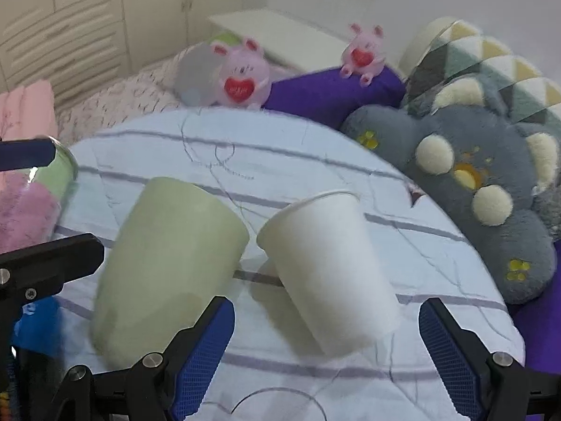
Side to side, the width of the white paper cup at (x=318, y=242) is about 5.7 cm.
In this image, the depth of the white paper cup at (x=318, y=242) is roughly 16.0 cm.
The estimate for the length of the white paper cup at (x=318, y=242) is 8.8 cm.
